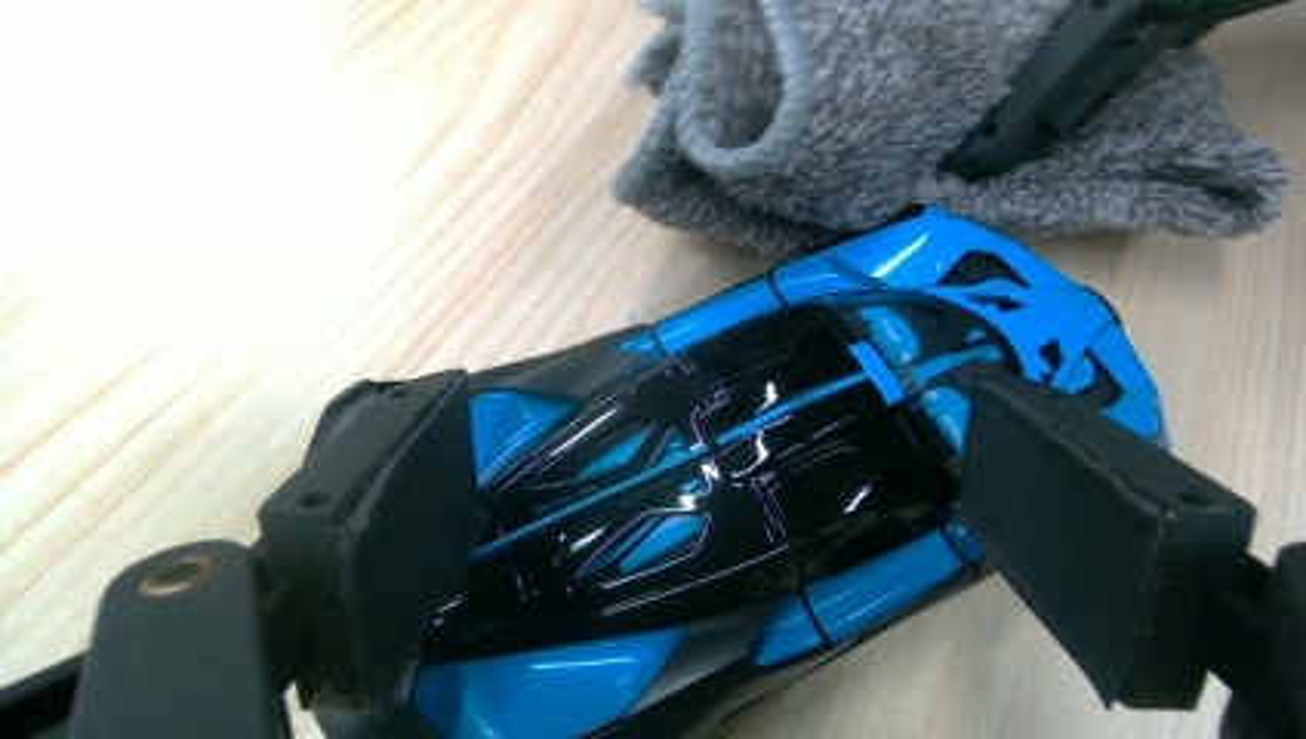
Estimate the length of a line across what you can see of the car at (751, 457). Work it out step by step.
Real size ≈ 6.2 cm
Endpoints: (694, 305), (827, 659)
Apparent size = √((827 − 694)² + (659 − 305)²) = 378 px
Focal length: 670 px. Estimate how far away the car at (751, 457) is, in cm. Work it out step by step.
Distance from the camera = focal length × real size / apparent size = 670 × 6.2 / 378 = 11.0 cm
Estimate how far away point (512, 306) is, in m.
0.154
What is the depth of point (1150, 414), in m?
0.105
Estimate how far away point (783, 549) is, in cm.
9.8
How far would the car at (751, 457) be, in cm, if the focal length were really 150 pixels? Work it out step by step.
Distance from the camera = focal length × real size / apparent size = 150 × 6.2 / 378 = 2.5 cm
